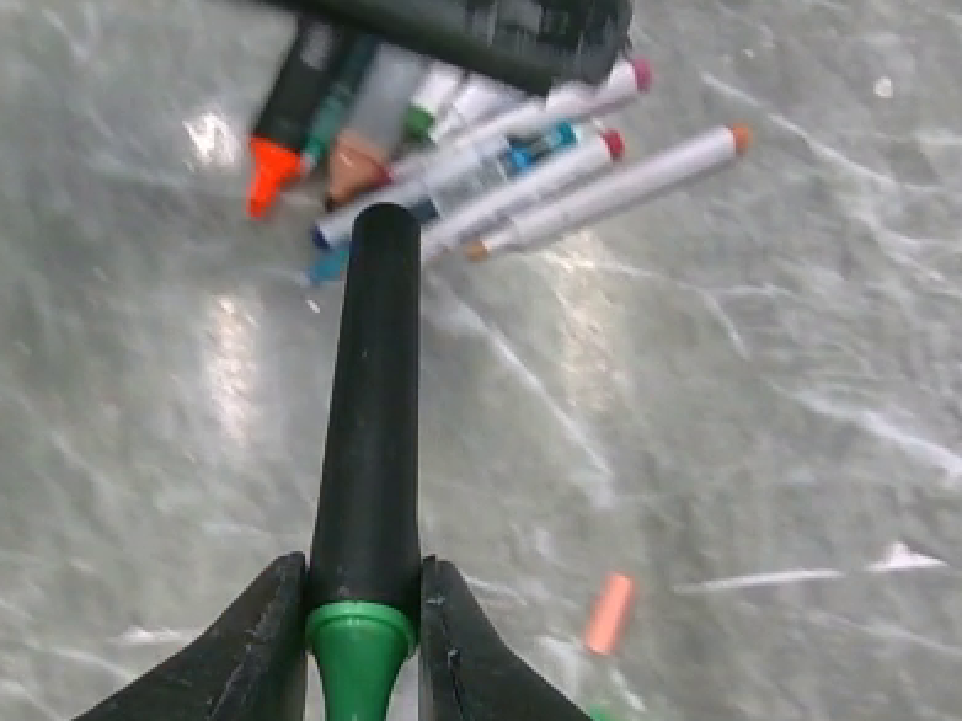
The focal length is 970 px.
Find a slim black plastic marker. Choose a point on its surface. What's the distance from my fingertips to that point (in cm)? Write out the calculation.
Where the fingertips would meet: at (362, 583), depth ≈ 14.9 cm
Slim black plastic marker: at (365, 564), depth ≈ 13.4 cm
Forward = object depth - fingertip depth = 13.4 - 14.9 = -1.5 cm
Right of the fingertips ≈ 0.1 cm
Down from the fingertips ≈ -0.4 cm
Total distance = sqrt(forward^2 + right^2 + down^2) = sqrt((-1.5)^2 + 0.1^2 + (-0.4)^2) = 1.6 cm
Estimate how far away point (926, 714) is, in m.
0.356
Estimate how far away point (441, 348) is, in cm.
38.0
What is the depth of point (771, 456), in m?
0.364
